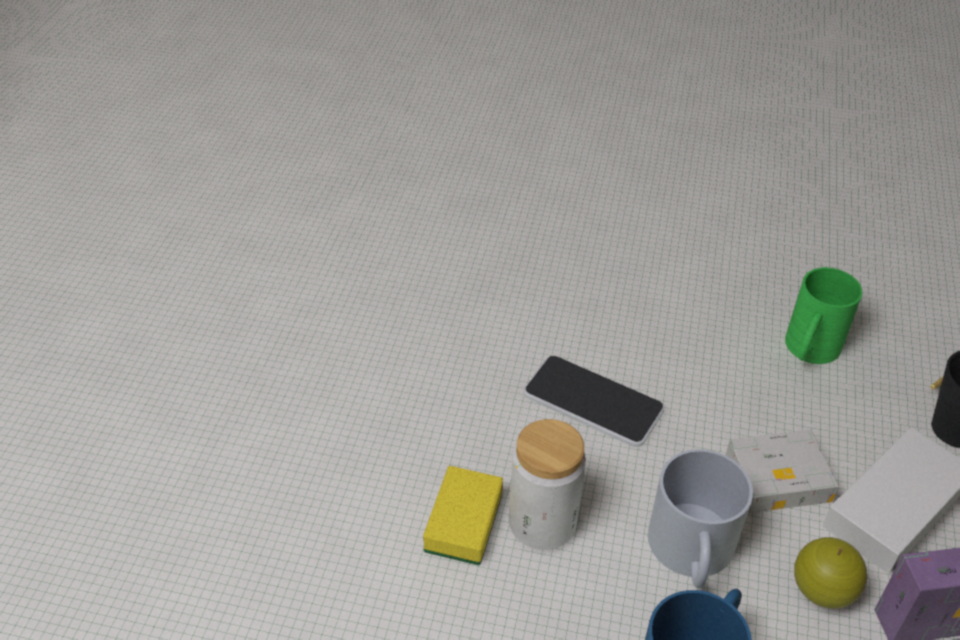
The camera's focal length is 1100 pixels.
> Work out how far the spot at (x=531, y=27) is from the camera's viewpoint. Round it. Answer in a sentence.
Looking through the camera, the spot at (x=531, y=27) is about 72 in away.
> In this image, which is closer: the sponge at pixel (x=463, y=515) or the spot at (x=540, y=367)? Answer in a sentence.
Checking the sponge at pixel (x=463, y=515) against the spot at (x=540, y=367), the one with less depth is the sponge at pixel (x=463, y=515).
> I'm checking: the spot at (x=550, y=406) further than 20 in from the camera? Answer yes or no.
Yes
> Say the depth of the box at pixel (x=784, y=470). Round it. Answer in a sentence.
From the lens, the box at pixel (x=784, y=470) is about 45 in away.
